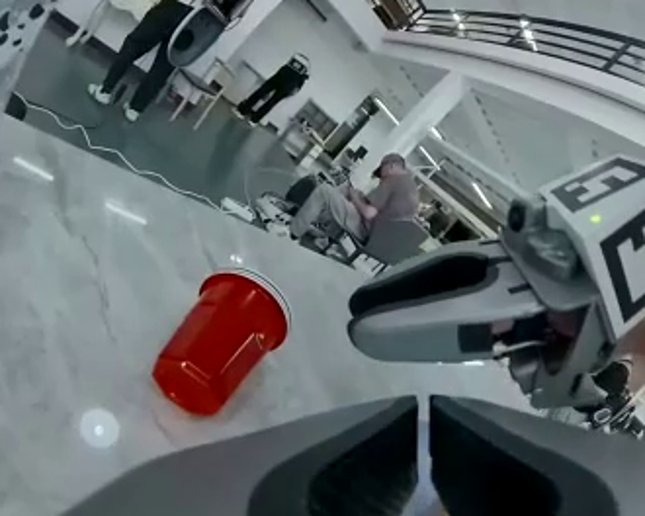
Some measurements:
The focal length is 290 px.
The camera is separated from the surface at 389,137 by 314 centimetres.
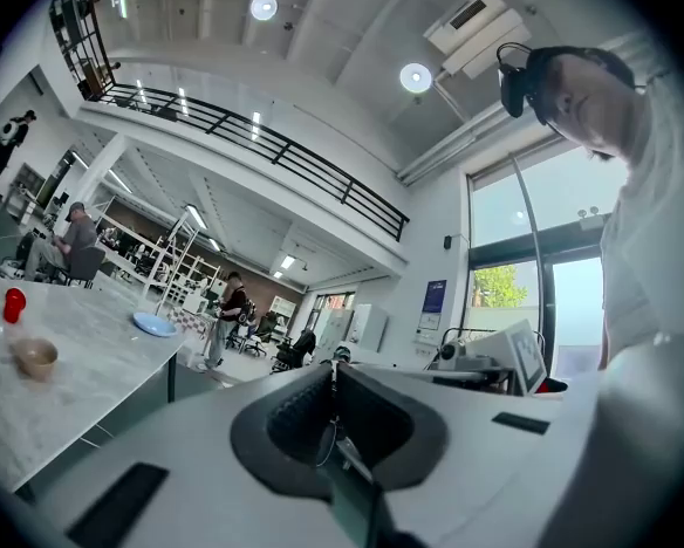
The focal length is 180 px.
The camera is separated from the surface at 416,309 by 235 centimetres.
